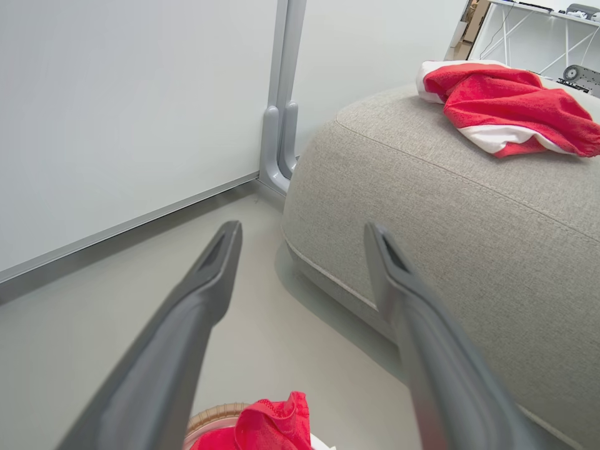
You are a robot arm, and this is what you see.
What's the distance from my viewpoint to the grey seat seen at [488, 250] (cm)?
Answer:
31.9 cm.
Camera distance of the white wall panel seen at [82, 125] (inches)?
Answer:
15.6 in.
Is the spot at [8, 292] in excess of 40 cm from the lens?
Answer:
Yes.
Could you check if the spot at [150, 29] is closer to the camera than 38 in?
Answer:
Yes.
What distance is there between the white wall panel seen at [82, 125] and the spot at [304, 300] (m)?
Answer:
0.445 m.
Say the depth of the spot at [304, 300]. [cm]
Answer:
57.1 cm.
